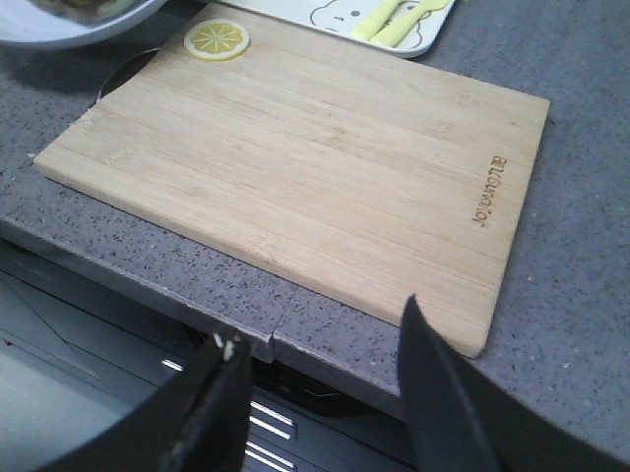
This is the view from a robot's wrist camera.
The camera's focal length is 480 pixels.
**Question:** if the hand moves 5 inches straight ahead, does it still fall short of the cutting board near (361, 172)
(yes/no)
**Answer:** yes

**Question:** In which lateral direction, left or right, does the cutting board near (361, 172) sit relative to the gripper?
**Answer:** right

